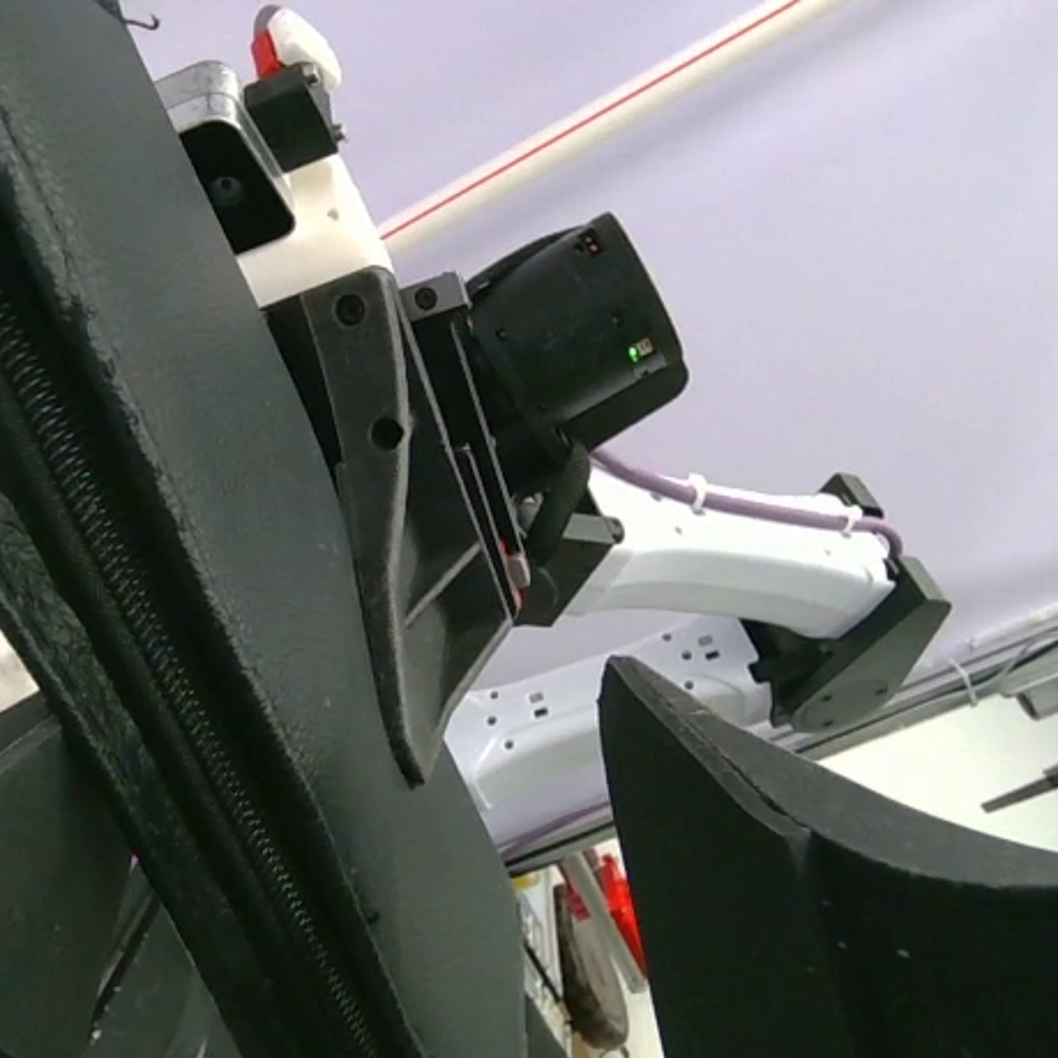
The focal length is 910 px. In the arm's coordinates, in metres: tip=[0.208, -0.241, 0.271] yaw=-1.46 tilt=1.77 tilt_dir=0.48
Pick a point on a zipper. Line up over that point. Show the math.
Zipper: pixel (65, 432)
Where the gripper would land: left of the image
Offset right in the image ≈ -0.062 m (measured parallel to the ground, though from here the point appears right of the landing spot)
Offset up in the image ≈ -0.038 m
Image right, in the arm's axes = (cos(yaw), sin(yaw)) = (cos(-1.46), sin(-1.46)) = (0.111, -0.994)
Image up, in the arm's axes = (-sin(yaw), cos(yaw)) = (0.994, 0.111)
Move = offset right * image right + offset up * image up = -0.062 * (0.111, -0.994) + (-0.038) * (0.994, 0.111) = (-0.045, 0.057) m
Goal = tip + move = (0.208, -0.241) + (-0.045, 0.057) = (0.163, -0.184) m
Distance to move = sqrt((-0.045)^2 + 0.057^2) = 0.073 m
Already lined up (within 0.02 m)? 0.073 >= 0.02, so no
